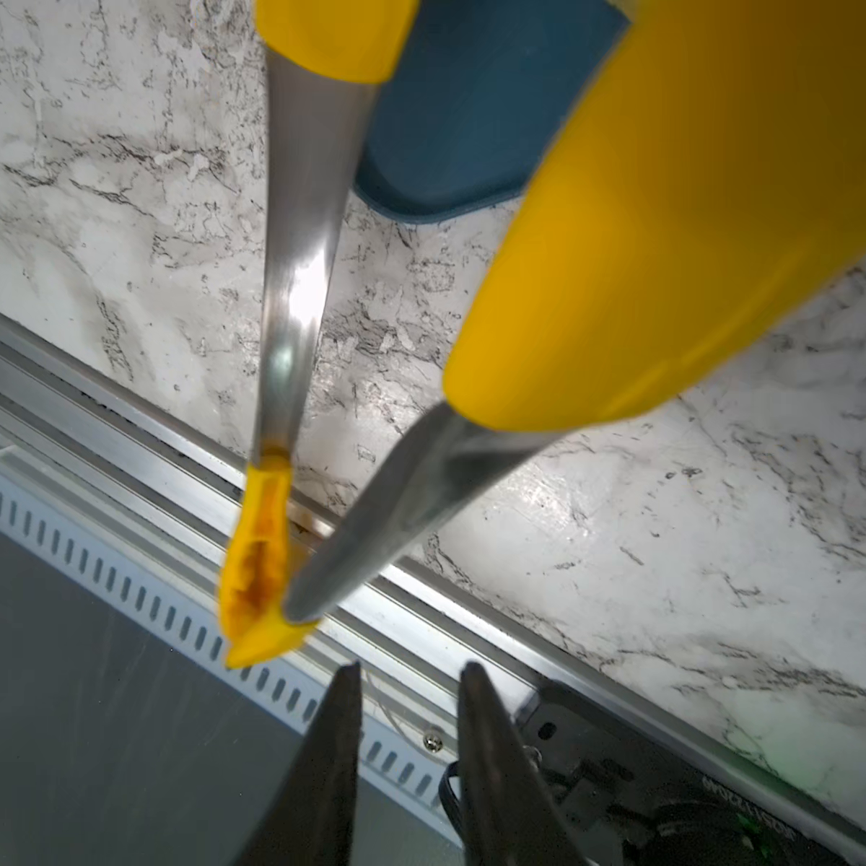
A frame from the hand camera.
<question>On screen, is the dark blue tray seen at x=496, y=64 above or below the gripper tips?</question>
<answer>above</answer>
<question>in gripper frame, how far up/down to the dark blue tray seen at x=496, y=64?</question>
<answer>up: 11.7 cm</answer>
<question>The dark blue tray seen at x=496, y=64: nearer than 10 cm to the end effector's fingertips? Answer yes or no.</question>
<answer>no</answer>
